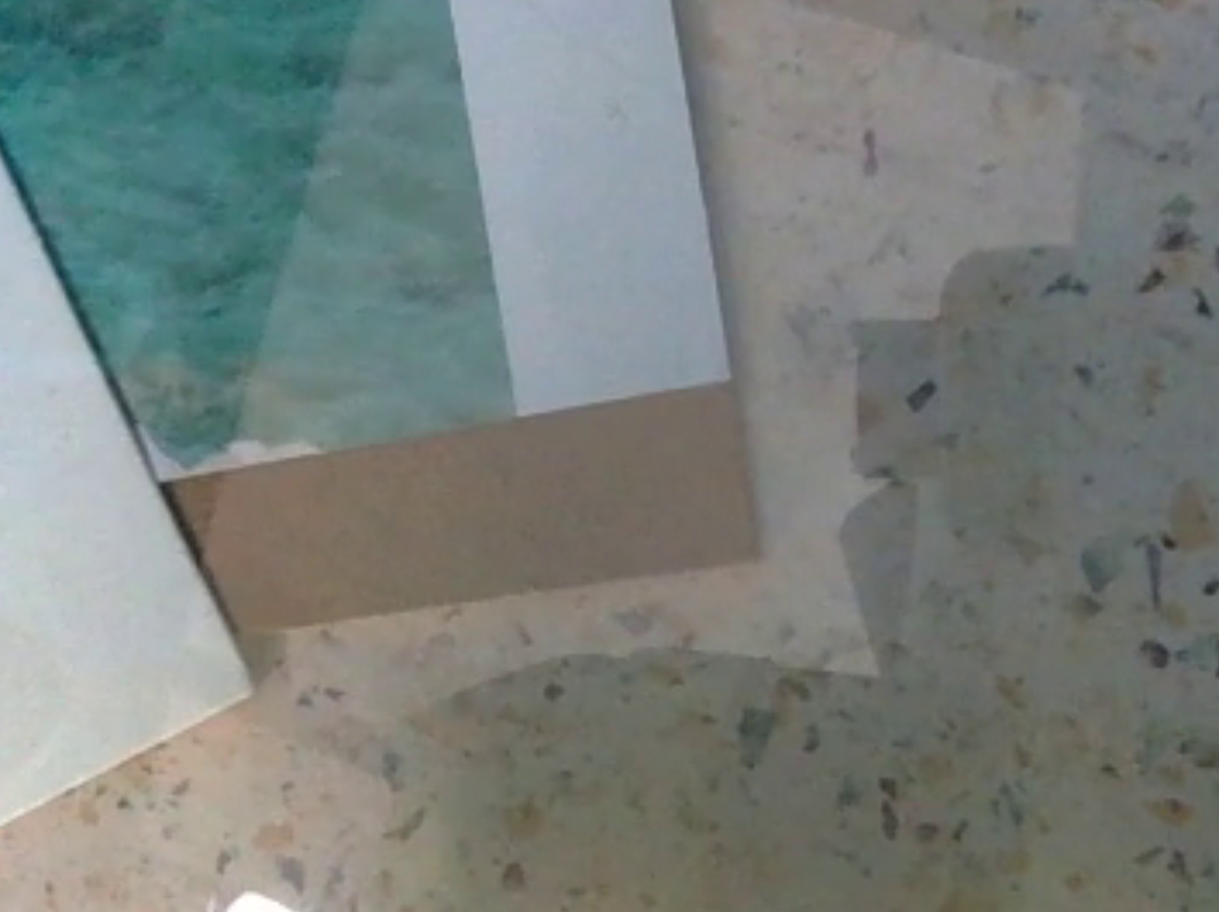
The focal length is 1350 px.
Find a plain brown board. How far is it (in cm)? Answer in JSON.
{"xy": [480, 517], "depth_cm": 10.1}
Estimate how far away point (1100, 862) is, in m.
0.094
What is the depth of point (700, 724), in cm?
9.8
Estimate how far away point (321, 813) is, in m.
0.105
